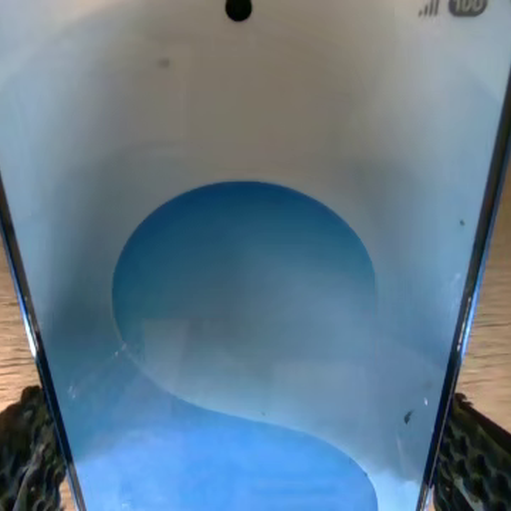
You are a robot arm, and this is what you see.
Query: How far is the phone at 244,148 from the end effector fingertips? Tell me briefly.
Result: 5.7 cm in a straight line.
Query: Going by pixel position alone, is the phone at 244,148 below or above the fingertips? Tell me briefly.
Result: The phone at 244,148 appears above the fingertips in the 2D image.
